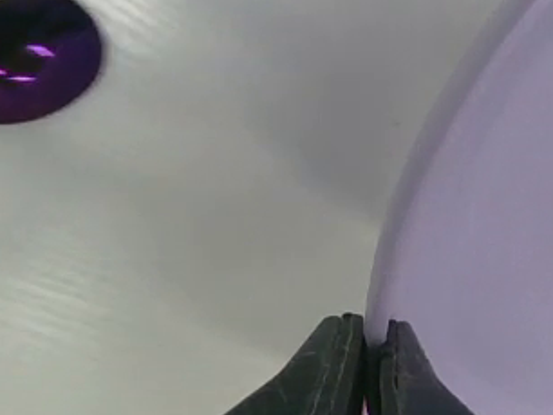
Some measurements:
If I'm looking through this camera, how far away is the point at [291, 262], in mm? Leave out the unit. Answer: 308
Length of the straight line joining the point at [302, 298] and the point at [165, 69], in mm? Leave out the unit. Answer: 112
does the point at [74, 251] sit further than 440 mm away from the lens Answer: No.
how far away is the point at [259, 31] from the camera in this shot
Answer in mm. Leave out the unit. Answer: 282
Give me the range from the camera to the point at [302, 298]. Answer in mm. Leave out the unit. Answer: 313
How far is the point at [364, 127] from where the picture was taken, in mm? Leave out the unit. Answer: 303
